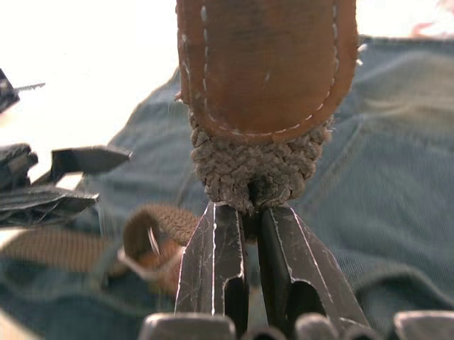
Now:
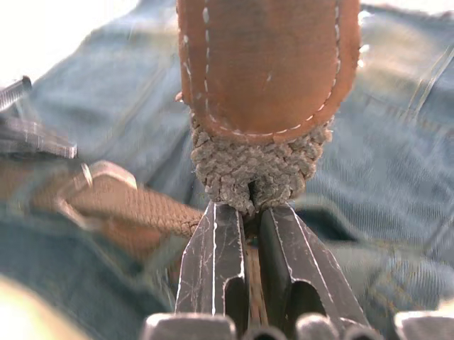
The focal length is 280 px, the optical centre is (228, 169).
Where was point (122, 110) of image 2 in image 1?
[177, 179]
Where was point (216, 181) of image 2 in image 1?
moved
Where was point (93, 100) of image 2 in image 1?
[149, 171]
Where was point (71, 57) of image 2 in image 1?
[123, 132]
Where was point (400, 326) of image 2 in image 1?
on the gripper
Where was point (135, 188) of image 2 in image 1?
hidden
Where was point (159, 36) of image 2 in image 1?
hidden
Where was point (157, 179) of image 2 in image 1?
hidden
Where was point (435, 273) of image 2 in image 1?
out of view
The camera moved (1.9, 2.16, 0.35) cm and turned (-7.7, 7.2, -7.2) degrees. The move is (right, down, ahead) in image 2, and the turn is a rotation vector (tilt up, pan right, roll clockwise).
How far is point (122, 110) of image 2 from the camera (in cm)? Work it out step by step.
In image 1: (177, 179)
Lens distortion: small
Without the rotation = (177, 179) rotated by (7.7, -7.2, 7.2) degrees = (141, 132)
Disparity in y = 132 - 110 = 22 px
Pixels from centre = 132 - 169 = -37 px
Depth = (focal length · move down - pixels from centre · move ahead) / disparity = (280 · 2.16 - (-37) · 0.35) / 22 = (604.8 - (-12.95)) / 22 = 617.75 / 22 = 28.1 cm
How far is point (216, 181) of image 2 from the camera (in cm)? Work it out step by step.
In image 1: it moved, so can't triangulate
Estimated depth ≈ 7.5 cm
